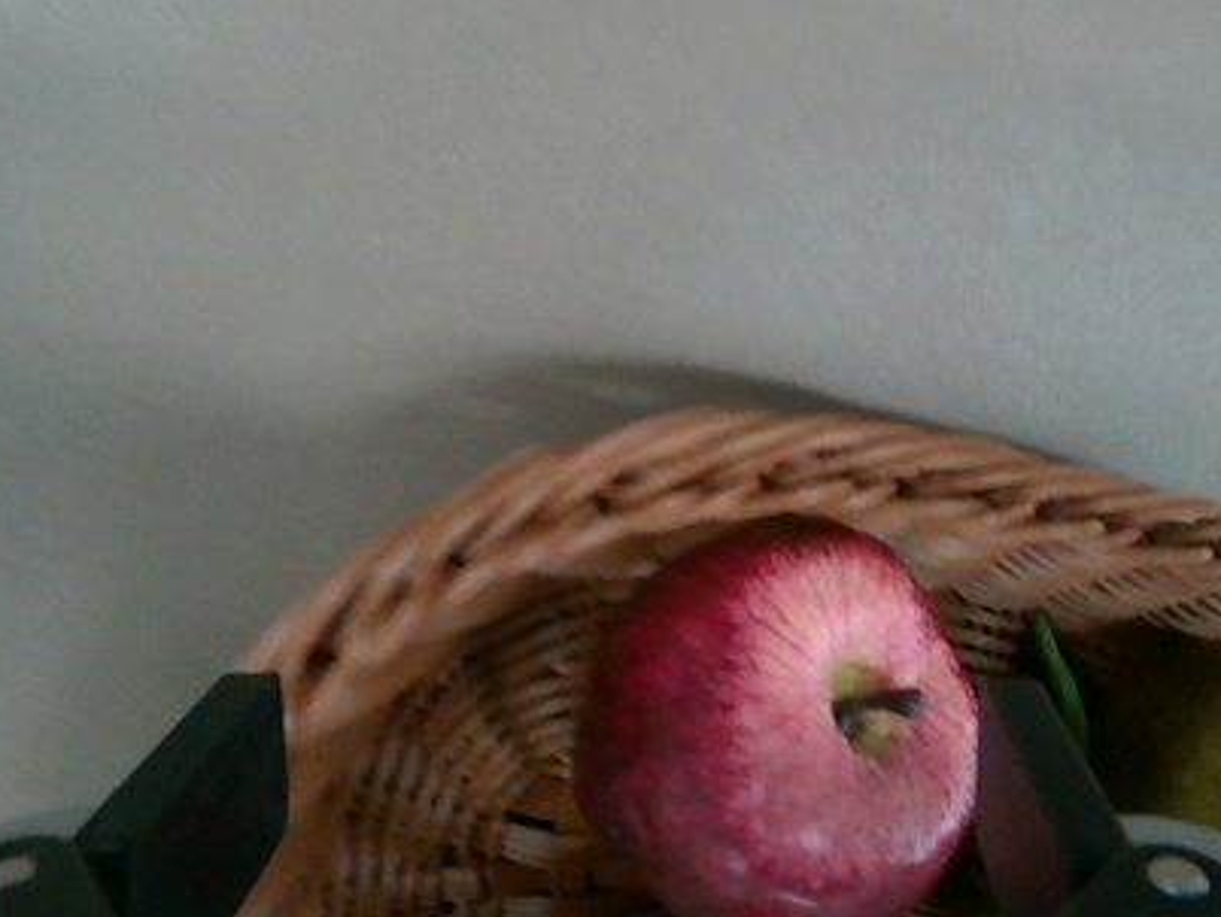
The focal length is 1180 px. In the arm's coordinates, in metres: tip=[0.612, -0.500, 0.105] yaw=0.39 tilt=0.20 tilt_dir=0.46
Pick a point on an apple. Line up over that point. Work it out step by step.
Apple: at (772, 733)
Going straight down, the gripper lands at: (598, 643)
Offset right in the picture: about 0.026 m
Offset up in the picture: about -0.011 m
Picture right, in the arm's axes = (cos(yaw), sin(yaw)) = (cos(0.39), sin(0.39)) = (0.925, 0.380)
Picture up, in the arm's axes = (-sin(yaw), cos(yaw)) = (-0.380, 0.925)
Move = offset right * picture right + offset up * picture up = 0.026 * (0.925, 0.380) + (-0.011) * (-0.380, 0.925) = (0.028, 0.000) m
Target = tip + move = (0.612, -0.500) + (0.028, 0.000) = (0.640, -0.500) m
Distance to move = sqrt(0.028^2 + 0.000^2) = 0.028 m
Lined up to begin with (within 0.02 m)? 0.028 >= 0.02, so no
